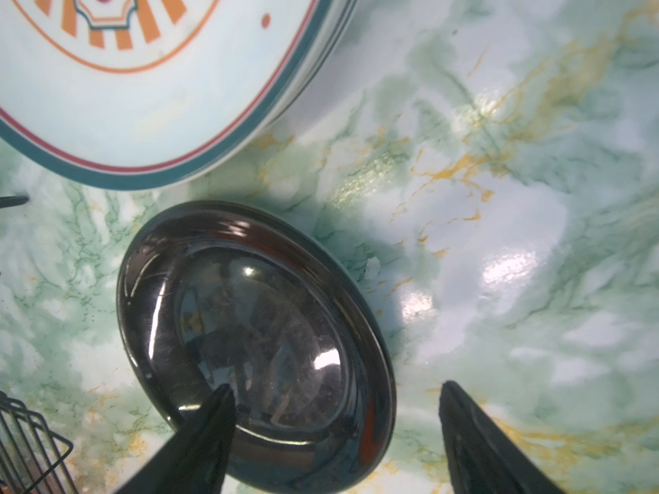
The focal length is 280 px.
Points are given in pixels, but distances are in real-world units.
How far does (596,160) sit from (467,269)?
0.174ft

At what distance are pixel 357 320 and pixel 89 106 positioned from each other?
12.1cm

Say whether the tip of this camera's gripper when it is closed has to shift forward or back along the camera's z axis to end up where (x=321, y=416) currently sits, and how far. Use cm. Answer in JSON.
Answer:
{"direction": "forward", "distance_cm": 4.7}

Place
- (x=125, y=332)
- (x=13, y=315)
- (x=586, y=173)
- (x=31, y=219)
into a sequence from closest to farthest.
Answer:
(x=586, y=173)
(x=125, y=332)
(x=31, y=219)
(x=13, y=315)

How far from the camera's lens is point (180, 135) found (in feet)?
0.290

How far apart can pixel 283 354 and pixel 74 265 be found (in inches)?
6.23

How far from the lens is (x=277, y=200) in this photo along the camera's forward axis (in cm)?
12.7

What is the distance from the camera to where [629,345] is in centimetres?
10.3

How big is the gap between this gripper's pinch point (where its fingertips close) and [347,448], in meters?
0.055

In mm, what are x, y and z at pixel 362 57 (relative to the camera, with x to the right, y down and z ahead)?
(12, -64, 98)

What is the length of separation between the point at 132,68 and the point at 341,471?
178 millimetres

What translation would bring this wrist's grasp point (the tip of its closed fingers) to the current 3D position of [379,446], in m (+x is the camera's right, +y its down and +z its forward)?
(0.020, 0.031, 0.023)

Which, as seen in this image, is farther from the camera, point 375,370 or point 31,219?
point 31,219

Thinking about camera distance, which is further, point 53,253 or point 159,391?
point 53,253

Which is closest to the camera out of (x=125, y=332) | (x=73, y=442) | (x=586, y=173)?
(x=586, y=173)

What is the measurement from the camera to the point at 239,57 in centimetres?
7.8

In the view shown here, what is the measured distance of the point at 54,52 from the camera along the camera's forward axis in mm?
100

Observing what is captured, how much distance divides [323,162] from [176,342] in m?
0.127

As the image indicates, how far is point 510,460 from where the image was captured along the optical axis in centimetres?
6.3

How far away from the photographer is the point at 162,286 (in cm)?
14.6

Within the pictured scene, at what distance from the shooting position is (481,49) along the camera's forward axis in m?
0.088

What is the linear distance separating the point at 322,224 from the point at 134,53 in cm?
8.7

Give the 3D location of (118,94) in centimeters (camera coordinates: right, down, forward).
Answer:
(-7.4, -5.0, 9.7)

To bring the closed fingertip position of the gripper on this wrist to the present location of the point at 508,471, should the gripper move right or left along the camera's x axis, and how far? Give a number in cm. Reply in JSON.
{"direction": "right", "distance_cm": 3.7}

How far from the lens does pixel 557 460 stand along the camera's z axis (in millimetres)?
128

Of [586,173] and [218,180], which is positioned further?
[218,180]

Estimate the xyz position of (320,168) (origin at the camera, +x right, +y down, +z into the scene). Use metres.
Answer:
(-0.003, -0.031, 0.116)
